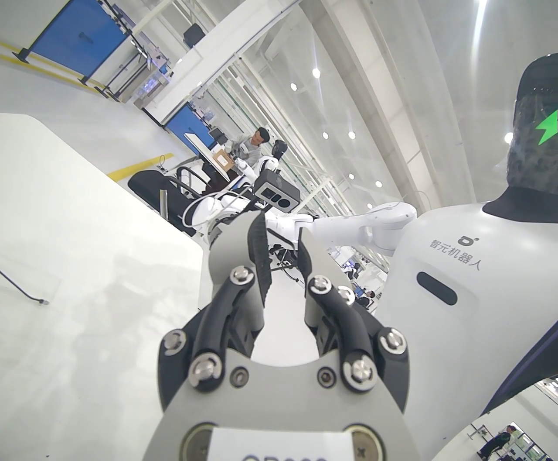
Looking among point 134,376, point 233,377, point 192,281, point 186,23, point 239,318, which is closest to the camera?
point 233,377

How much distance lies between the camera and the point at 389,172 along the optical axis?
5.489 meters

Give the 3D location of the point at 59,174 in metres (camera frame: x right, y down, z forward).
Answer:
(-0.501, -0.125, 0.432)

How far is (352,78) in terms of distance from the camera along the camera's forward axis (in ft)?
13.325

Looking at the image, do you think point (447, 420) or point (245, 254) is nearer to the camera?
point (245, 254)

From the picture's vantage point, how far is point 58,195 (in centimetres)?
39.2

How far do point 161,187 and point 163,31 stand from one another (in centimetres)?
506.8

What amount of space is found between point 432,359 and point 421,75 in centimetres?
424.3

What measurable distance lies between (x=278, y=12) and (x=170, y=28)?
2311 millimetres

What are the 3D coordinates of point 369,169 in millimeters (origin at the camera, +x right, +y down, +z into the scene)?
(2346, -1672, 5675)

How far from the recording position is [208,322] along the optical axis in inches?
2.81

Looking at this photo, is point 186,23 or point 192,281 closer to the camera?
point 192,281

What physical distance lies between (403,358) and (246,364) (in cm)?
5.0

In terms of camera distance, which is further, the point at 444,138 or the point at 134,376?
the point at 444,138

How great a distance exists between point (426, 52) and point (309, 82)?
253.5cm

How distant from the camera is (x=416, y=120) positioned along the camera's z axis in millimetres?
3787

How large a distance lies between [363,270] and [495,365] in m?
5.732

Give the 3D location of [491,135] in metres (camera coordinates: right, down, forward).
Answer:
(2.990, -1.369, 2.752)

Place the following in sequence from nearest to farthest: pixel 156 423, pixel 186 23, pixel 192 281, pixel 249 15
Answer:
pixel 156 423 < pixel 192 281 < pixel 249 15 < pixel 186 23

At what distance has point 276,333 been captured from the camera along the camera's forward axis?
240.1cm

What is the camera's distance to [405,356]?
6.6 cm

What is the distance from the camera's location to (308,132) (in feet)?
19.166

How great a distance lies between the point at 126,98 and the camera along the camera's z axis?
396.2 cm
